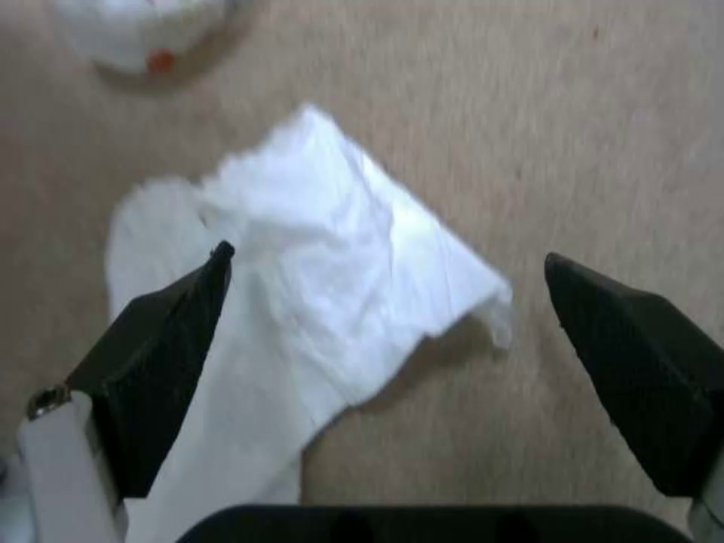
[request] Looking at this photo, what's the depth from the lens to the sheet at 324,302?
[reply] 14.4 centimetres or so.
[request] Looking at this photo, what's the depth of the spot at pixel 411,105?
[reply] 17.5 centimetres or so.
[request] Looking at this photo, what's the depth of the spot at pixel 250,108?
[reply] 17.5 centimetres or so.
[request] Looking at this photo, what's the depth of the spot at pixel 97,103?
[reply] 17.5 centimetres or so.
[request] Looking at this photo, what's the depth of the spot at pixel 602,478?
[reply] 14.1 centimetres or so.
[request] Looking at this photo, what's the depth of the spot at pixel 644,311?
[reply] 8.6 centimetres or so.
